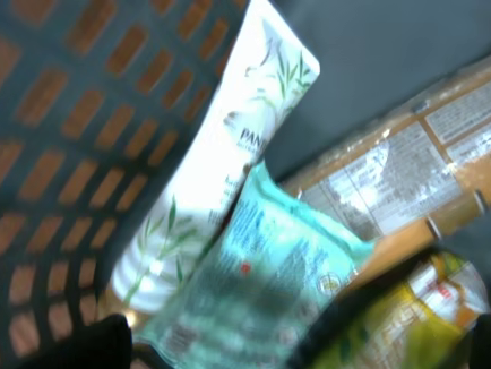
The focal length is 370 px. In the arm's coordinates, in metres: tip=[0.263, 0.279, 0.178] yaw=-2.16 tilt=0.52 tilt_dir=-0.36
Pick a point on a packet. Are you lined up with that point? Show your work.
Packet: pixel (284, 258)
Where the gripper would land: (317, 277)
Gap right in the image ≈ -0.017 m
Gap up in the image ≈ 0.011 m
Image right, in the arm's axes = (cos(yaw), sin(yaw)) = (cos(-2.16), sin(-2.16)) = (-0.556, -0.831)
Image up, in the arm's axes = (-sin(yaw), cos(yaw)) = (0.831, -0.556)
Move = gap right × image right + gap up × image up = -0.017 × (-0.556, -0.831) + 0.011 × (0.831, -0.556) = (0.019, 0.008) m
Goal = tip + move = (0.263, 0.279) + (0.019, 0.008) = (0.282, 0.287) m
Length of the move = √(0.019² + 0.008²) = 0.021 m
Lined up (within 0.02 m)? 0.021 ≥ 0.02, so no
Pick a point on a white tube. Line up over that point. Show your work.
White tube: pixel (272, 69)
Where the gripper would land: (317, 277)
Gap right in the image ≈ -0.025 m
Gap up in the image ≈ 0.113 m
Image right, in the arm's axes = (cos(yaw), sin(yaw)) = (cos(-2.16), sin(-2.16)) = (-0.556, -0.831)
Image up, in the arm's axes = (-sin(yaw), cos(yaw)) = (0.831, -0.556)
Move = gap right × image right + gap up × image up = -0.025 × (-0.556, -0.831) + 0.113 × (0.831, -0.556) = (0.108, -0.042) m
Goal = tip + move = (0.263, 0.279) + (0.108, -0.042) = (0.371, 0.237) m
Length of the move = √(0.108² + (-0.042)²) = 0.116 m
Already lined up (within 0.02 m)? 0.116 ≥ 0.02, so no
